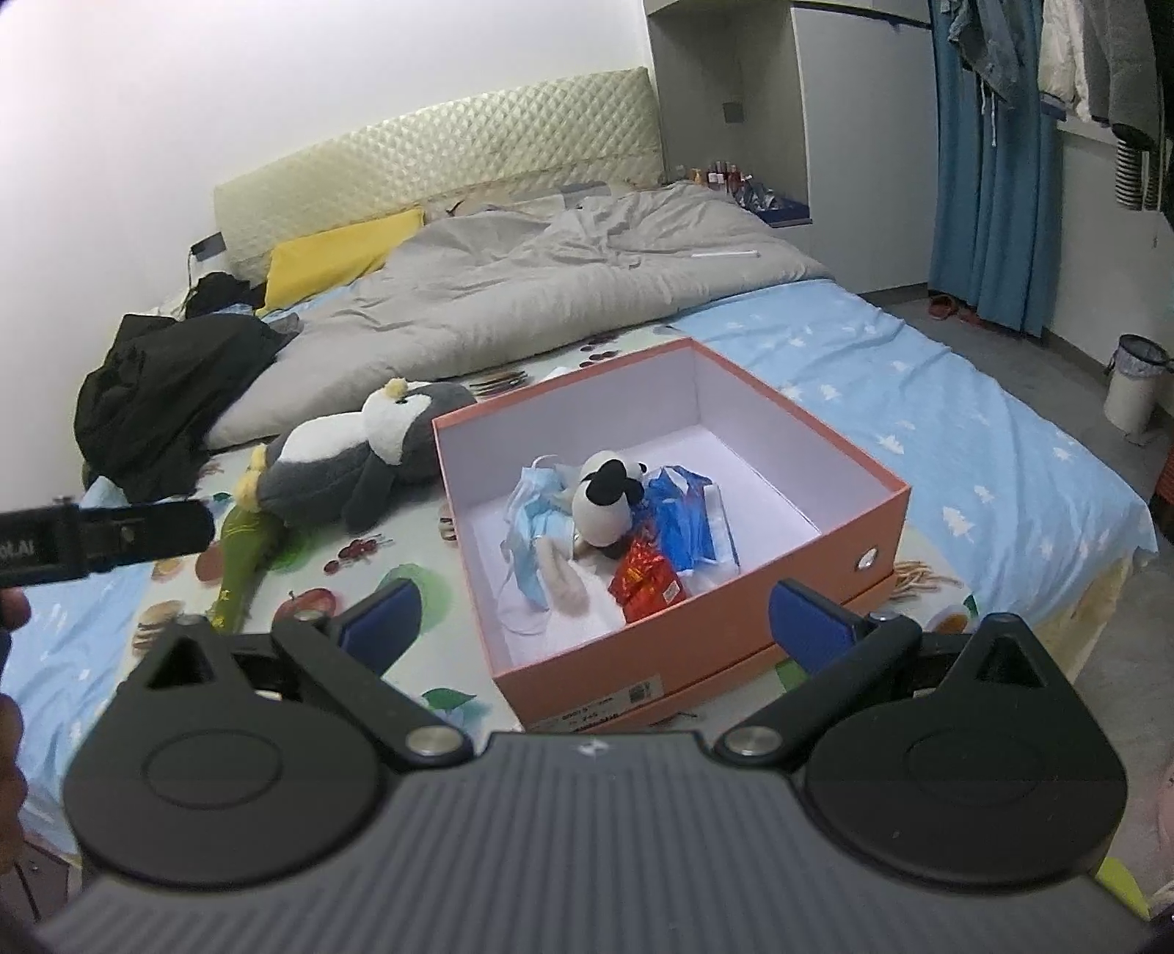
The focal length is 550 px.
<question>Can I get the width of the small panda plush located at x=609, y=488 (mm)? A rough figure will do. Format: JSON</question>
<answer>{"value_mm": 52}</answer>
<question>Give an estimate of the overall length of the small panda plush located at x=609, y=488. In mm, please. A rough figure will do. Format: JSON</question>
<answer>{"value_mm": 85}</answer>
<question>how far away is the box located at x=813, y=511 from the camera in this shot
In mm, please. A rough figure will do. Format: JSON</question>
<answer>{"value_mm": 483}</answer>
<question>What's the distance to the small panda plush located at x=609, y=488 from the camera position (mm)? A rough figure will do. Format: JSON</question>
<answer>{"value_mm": 457}</answer>
